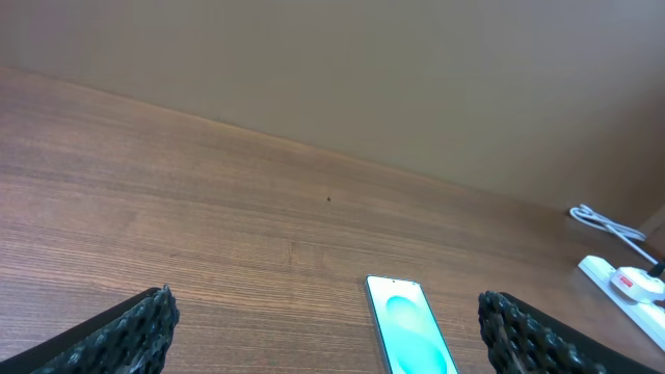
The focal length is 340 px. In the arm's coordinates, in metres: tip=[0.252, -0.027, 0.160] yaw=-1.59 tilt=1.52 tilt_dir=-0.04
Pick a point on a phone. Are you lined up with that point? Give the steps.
Phone: at (417, 353)
Going straight down, the gripper lands: below the image
Gap right in the image ~ 0.142 m
Gap up in the image ~ 0.124 m
Image right, in the arm's axes = (cos(yaw), sin(yaw)) = (cos(-1.59), sin(-1.59)) = (-0.019, -1.000)
Image up, in the arm's axes = (-sin(yaw), cos(yaw)) = (1.000, -0.019)
Move = gap right * image right + gap up * image up = 0.142 * (-0.019, -1.000) + 0.124 * (1.000, -0.019) = (0.121, -0.144) m
New position = tip + move = (0.252, -0.027) + (0.121, -0.144) = (0.373, -0.171) m
Length of the move = sqrt(0.121**2 + (-0.144)**2) = 0.188 m
Lined up (within 0.02 m)? 0.188 >= 0.02, so no
